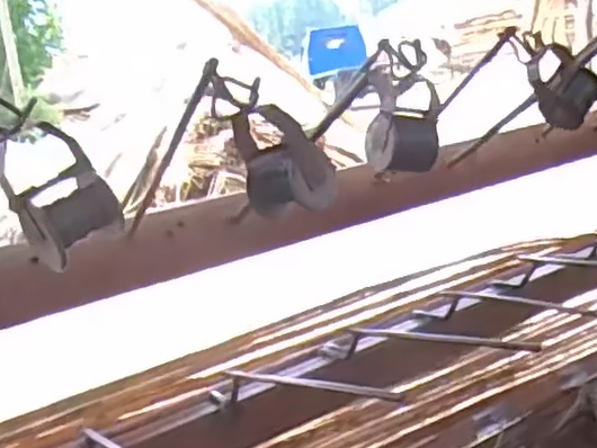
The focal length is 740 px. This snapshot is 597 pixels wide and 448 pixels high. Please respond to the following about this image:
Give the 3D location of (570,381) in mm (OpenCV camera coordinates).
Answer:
(342, 198, 936)

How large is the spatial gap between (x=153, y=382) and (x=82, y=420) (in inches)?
3.09

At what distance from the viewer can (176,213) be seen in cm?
72.4

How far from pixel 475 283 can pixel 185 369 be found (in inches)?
17.65

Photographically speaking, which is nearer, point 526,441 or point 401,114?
point 401,114

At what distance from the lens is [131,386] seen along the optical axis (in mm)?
766

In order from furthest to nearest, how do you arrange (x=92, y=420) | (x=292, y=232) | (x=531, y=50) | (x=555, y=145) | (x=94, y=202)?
(x=555, y=145), (x=292, y=232), (x=92, y=420), (x=531, y=50), (x=94, y=202)

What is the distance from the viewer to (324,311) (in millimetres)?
883

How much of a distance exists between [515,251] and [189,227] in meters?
0.530

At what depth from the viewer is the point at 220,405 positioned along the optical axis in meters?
0.799

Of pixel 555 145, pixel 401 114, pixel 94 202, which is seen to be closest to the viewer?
pixel 94 202

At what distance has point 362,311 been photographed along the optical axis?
3.008 feet

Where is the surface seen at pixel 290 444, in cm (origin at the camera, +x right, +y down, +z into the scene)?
(-1.1, 29.1, 98.5)

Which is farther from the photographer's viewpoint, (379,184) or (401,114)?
(379,184)

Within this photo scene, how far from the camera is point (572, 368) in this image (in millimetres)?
941

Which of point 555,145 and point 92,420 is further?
point 555,145

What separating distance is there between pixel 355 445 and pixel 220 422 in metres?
0.293

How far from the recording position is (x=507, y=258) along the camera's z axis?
1047 mm

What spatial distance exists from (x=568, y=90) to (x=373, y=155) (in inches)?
8.44

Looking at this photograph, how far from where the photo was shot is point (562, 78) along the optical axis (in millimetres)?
690

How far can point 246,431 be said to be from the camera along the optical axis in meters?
0.819

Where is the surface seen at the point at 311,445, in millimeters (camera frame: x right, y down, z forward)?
(17, 296, 998)

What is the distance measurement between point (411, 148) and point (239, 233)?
10.11 inches
